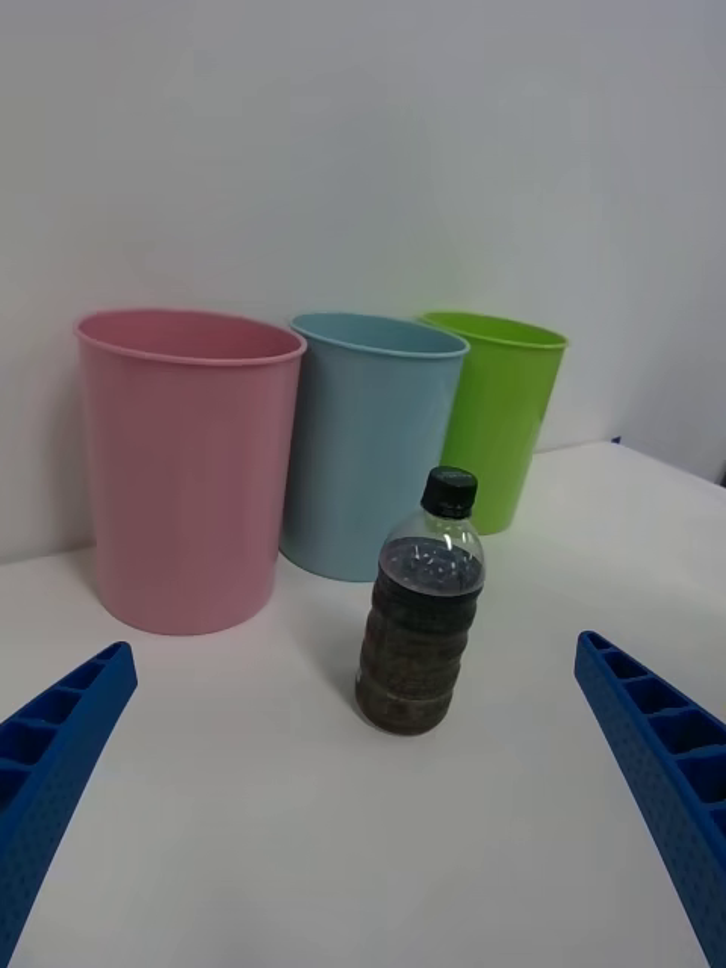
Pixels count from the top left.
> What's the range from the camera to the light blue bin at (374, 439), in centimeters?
Approximately 49.2 cm.
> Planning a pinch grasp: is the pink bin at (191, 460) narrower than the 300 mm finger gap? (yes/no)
Yes.
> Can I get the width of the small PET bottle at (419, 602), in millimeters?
Approximately 67 mm.
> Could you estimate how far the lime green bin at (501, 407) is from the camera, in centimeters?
Approximately 60.2 cm.
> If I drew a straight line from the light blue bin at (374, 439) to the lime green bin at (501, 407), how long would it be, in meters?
Approximately 0.176 m.
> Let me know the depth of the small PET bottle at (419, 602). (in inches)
Approximately 14.0 in.
